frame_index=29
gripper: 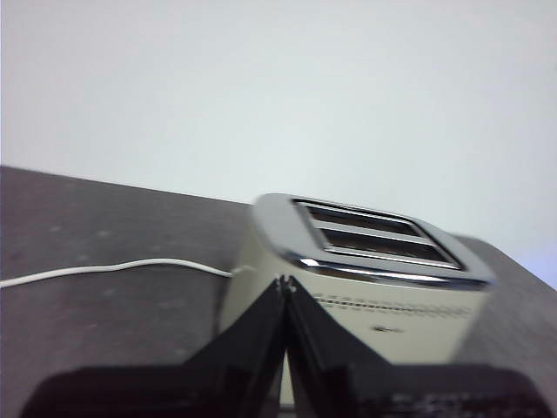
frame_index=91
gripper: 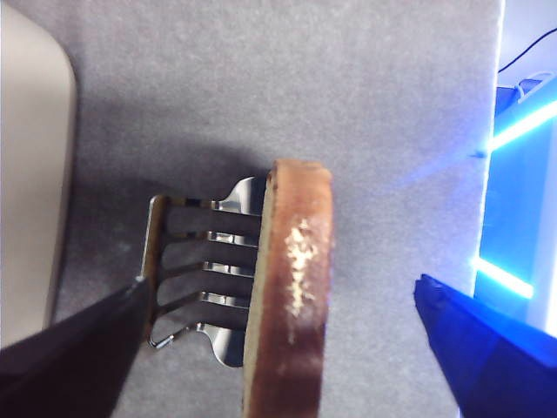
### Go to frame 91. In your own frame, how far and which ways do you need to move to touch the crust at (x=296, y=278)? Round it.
0 cm right, 2 cm up, 3 cm back.

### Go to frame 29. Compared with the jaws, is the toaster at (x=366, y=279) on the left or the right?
Right.

